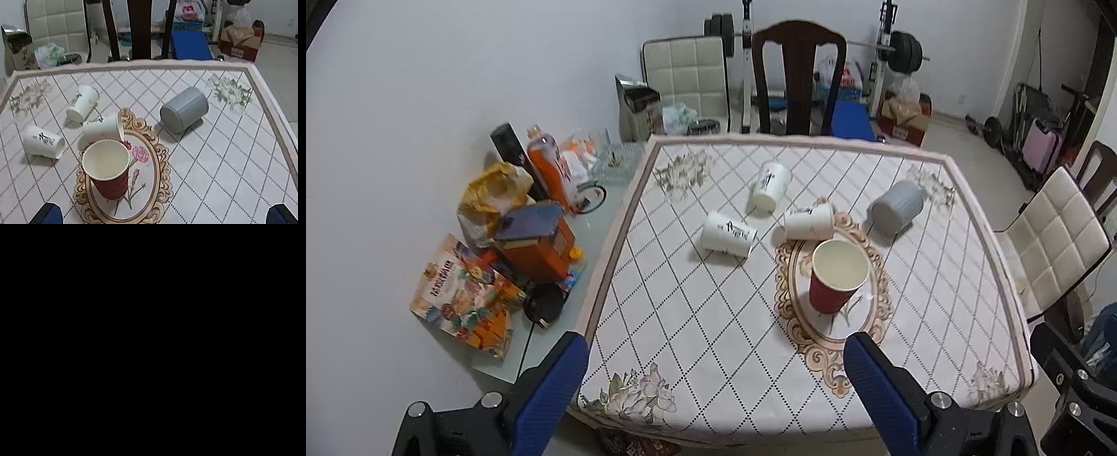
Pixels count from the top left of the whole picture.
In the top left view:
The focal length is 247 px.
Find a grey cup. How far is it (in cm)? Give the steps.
Pixel: (183, 115)
Edge pixels: (163, 125), (204, 95)
Span in pixels = √((204 - 163)² + (125 - 95)²) = 51 px
Actual span ≈ 12.5 cm
Depth = focal length × actual span / span in pixels = 247 × 12.5 / 51 = 60.5 cm
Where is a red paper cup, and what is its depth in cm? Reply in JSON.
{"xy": [107, 169], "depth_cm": 42.5}
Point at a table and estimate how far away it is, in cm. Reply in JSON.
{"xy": [39, 190], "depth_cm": 49.5}
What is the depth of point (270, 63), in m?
2.26
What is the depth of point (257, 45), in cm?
211.3
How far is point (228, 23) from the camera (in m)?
2.17
